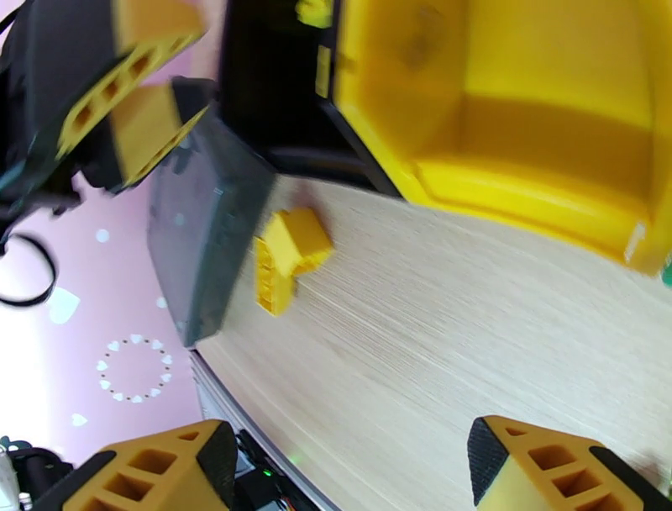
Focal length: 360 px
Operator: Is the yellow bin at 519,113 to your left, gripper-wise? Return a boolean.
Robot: False
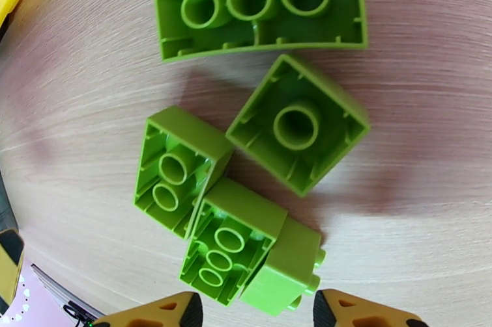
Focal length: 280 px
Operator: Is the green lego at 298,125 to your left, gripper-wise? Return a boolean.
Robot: False
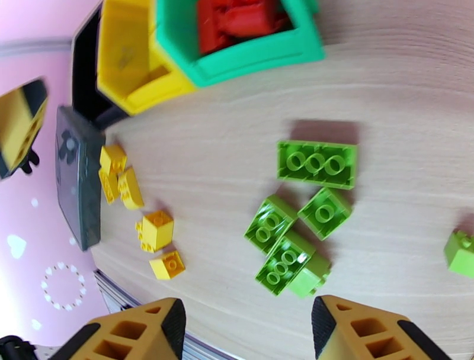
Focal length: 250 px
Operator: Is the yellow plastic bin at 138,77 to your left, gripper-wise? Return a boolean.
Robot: True
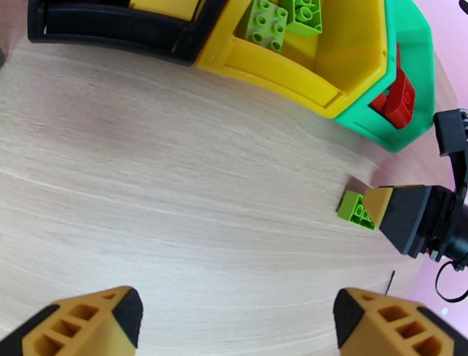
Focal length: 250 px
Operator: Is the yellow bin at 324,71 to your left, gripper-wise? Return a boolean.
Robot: False
